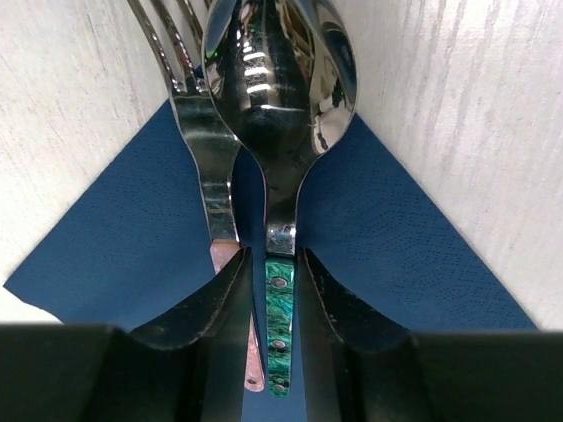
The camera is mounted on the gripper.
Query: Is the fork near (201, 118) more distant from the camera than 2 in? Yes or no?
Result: yes
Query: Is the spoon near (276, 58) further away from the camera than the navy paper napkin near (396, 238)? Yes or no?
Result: no
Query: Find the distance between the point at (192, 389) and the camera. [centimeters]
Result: roughly 5.5 cm
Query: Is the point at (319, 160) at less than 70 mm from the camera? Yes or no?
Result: no
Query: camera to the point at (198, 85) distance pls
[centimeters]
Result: roughly 11.7 cm
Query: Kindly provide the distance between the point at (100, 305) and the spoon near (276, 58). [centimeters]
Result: roughly 17.1 cm
